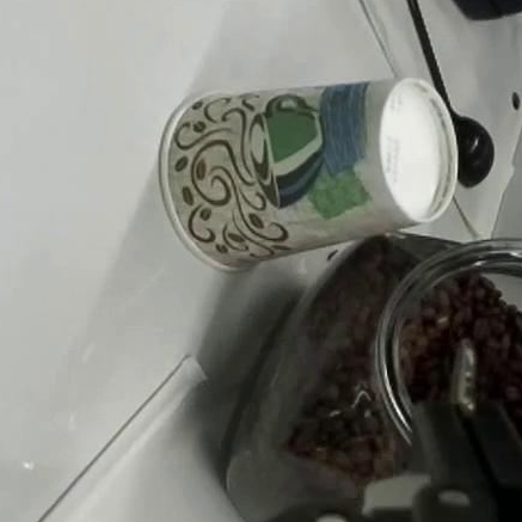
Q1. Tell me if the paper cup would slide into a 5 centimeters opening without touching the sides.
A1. No

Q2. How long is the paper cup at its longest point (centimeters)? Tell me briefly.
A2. That's around 13.6 centimeters.

